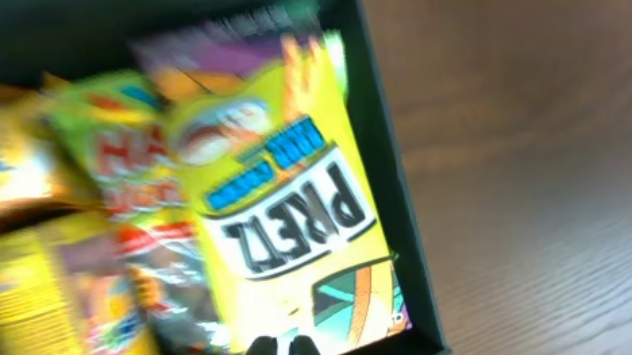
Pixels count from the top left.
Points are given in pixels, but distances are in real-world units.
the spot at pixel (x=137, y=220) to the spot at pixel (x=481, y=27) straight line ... 26.8 centimeters
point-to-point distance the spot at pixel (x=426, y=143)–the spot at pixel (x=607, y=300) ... 21.8 centimeters
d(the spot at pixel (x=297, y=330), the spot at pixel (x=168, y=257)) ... 6.6 centimeters
